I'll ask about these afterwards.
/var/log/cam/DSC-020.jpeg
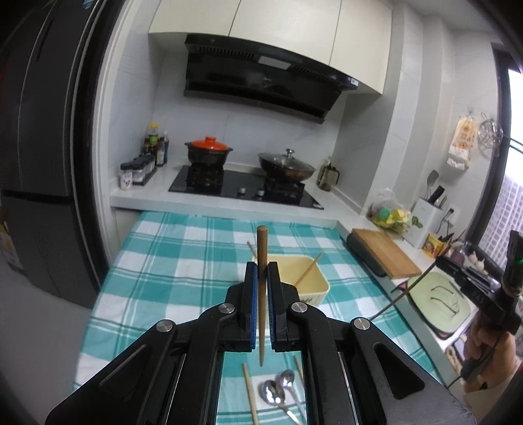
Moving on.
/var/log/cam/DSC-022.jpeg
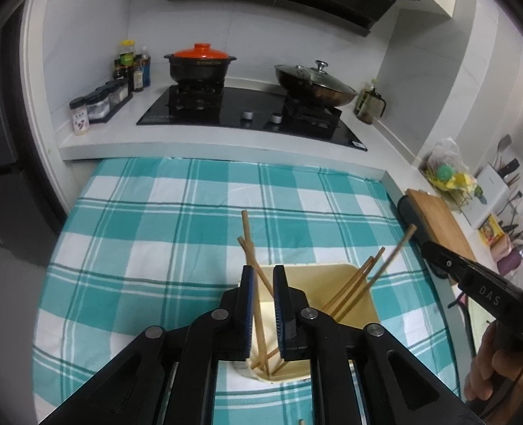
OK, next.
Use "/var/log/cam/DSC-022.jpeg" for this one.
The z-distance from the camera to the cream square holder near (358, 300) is 22.8cm.
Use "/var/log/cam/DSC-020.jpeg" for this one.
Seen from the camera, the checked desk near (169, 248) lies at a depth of 58.1cm.
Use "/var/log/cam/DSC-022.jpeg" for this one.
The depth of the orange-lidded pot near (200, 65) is 53.6cm.
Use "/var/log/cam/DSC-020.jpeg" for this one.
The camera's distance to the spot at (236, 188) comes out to 99.7cm.
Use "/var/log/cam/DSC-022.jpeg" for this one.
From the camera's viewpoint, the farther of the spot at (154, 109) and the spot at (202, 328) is the spot at (154, 109).
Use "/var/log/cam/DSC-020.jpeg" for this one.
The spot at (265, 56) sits 73.5cm from the camera.
